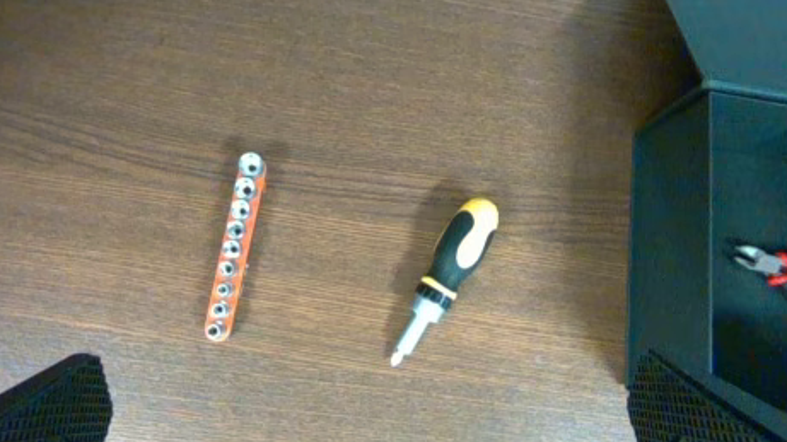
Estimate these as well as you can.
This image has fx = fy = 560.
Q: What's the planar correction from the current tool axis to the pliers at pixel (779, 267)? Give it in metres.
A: Right 0.279 metres, down 0.145 metres.
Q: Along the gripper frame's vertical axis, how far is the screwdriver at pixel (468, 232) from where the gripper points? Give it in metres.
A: Down 0.108 metres.
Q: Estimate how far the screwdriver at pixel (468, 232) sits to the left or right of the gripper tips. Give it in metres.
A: Right 0.059 metres.
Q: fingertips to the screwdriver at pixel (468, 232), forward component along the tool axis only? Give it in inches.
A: 9.0 inches.
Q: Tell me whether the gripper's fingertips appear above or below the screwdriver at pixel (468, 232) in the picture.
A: Below.
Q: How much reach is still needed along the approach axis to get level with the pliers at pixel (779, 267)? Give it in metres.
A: 0.245 metres.
